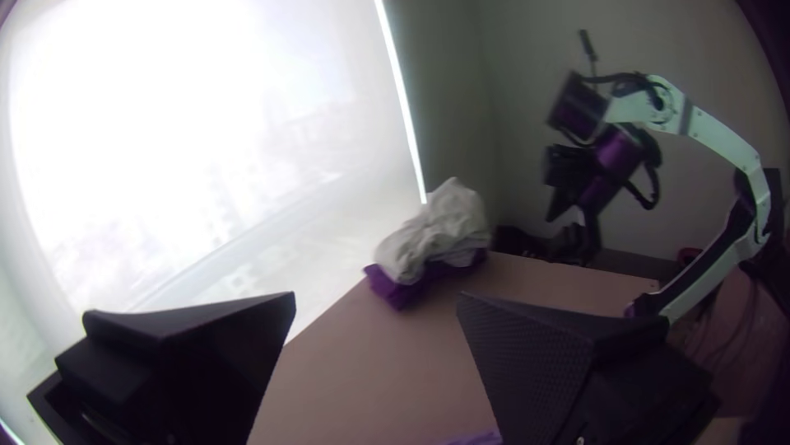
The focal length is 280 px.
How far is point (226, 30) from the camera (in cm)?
50.5
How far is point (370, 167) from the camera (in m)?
0.959
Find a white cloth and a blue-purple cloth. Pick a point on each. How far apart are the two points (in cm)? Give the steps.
White cloth: at (443, 235), depth ≈ 60.0 cm
Blue-purple cloth: at (399, 294), depth ≈ 61.1 cm
Difference across the image ≈ 16.0 cm
Depth difference = 61.1 - 60.0 = 1.1 cm
Distance = √(difference across the image² + depth difference²) = √(16.0² + 1.1²) = 16.0 cm
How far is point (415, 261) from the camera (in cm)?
58.6
